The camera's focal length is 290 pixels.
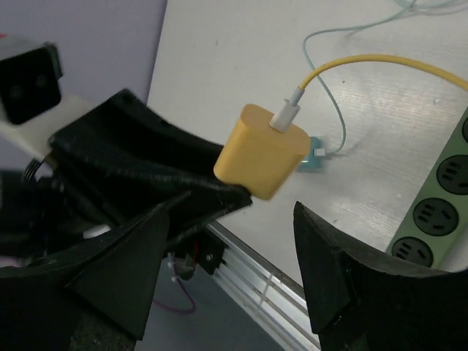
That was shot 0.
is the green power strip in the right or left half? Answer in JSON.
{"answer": "right"}

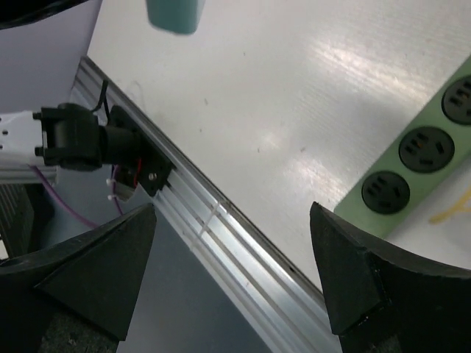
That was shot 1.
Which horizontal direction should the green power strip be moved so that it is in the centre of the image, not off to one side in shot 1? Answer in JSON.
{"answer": "left"}

